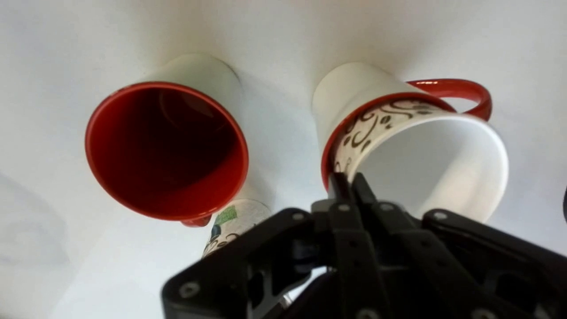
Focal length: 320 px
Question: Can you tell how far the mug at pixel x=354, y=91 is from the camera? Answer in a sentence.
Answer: The mug at pixel x=354, y=91 lies at roughly 20.7 centimeters from the camera.

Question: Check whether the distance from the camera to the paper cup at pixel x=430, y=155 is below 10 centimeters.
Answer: no

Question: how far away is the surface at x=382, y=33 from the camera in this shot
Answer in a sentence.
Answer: The distance between the lens and the surface at x=382, y=33 is 26.1 centimeters.

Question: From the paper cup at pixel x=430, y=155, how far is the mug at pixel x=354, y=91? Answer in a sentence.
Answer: The Euclidean distance from the paper cup at pixel x=430, y=155 to the mug at pixel x=354, y=91 measures 6.2 centimeters.

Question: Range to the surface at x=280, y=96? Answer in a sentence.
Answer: Measured from the camera, the surface at x=280, y=96 is 28.1 centimeters away.

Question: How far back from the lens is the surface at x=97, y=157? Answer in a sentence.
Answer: Seen from the camera, the surface at x=97, y=157 lies at a depth of 18.1 centimeters.

